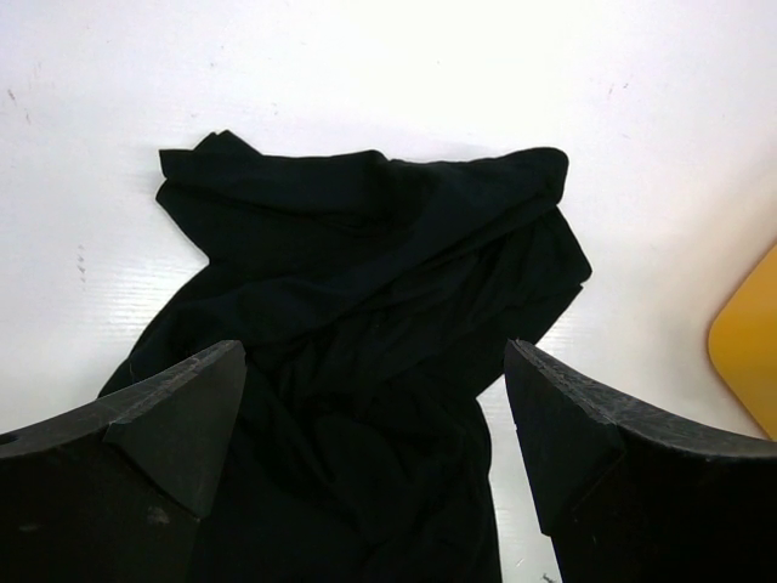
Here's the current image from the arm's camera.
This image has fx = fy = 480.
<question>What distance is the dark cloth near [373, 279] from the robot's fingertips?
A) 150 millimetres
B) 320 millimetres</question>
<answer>A</answer>
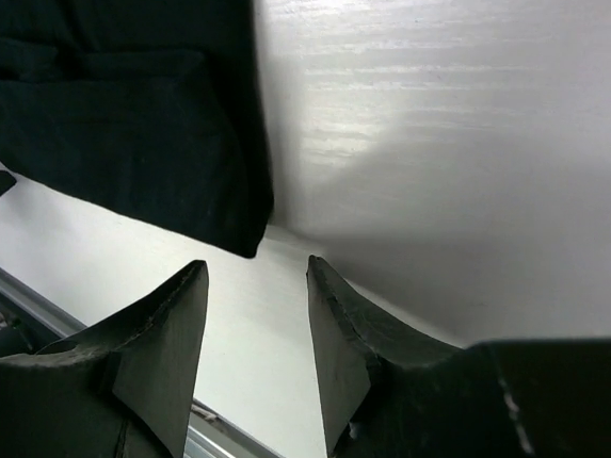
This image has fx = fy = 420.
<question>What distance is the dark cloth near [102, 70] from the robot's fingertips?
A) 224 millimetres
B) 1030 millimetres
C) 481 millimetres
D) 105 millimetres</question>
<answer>D</answer>
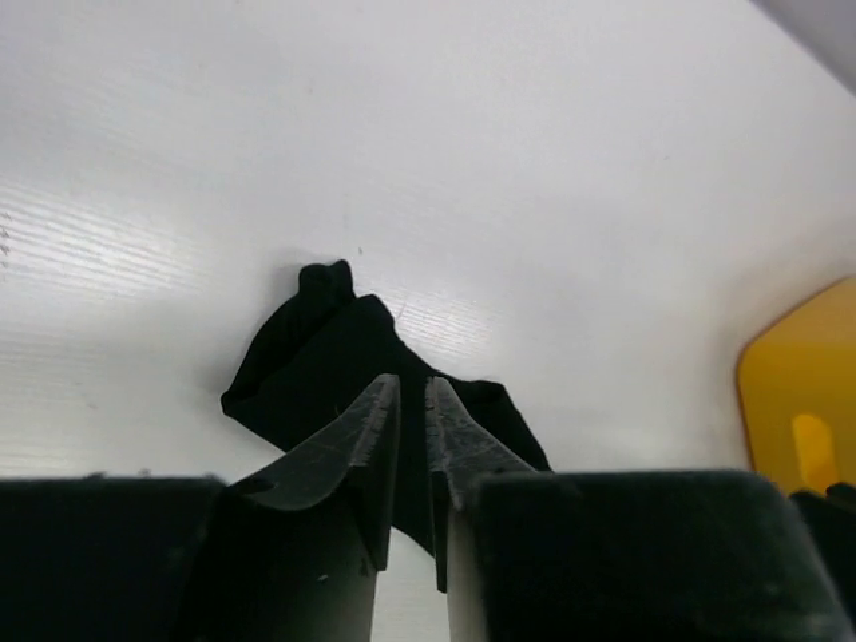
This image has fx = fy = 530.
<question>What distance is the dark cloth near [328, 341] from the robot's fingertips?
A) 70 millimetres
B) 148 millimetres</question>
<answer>B</answer>
